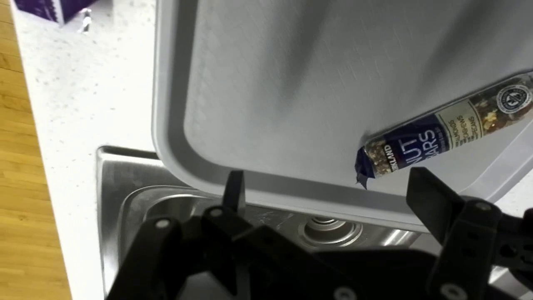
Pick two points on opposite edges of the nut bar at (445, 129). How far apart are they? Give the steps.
Actual size ~ 3.3 cm
Edges: (436, 108), (454, 148)
Apparent size = sqrt((454 - 436)**2 + (148 - 108)**2) = 44 px
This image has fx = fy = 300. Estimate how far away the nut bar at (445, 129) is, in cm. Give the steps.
Distance = focal length * actual size / apparent size = 300 * 3.3 / 44 = 22.5 cm
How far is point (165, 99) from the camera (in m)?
0.200
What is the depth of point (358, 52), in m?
0.201
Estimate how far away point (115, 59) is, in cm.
20.1
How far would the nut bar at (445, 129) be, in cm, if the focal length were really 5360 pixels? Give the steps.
Distance = focal length * actual size / apparent size = 5360 * 3.3 / 44 = 402.0 cm
